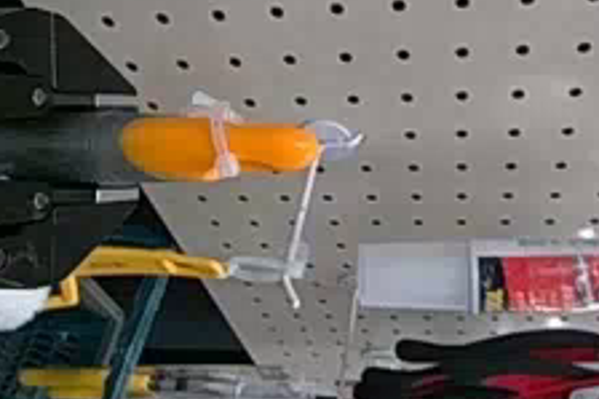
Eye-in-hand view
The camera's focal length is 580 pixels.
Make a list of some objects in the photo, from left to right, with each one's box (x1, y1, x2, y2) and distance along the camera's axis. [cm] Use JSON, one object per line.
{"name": "yellow handled tool", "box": [45, 246, 230, 311], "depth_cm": 29.8}
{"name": "white pegboard hook", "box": [281, 121, 364, 311], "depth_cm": 33.4}

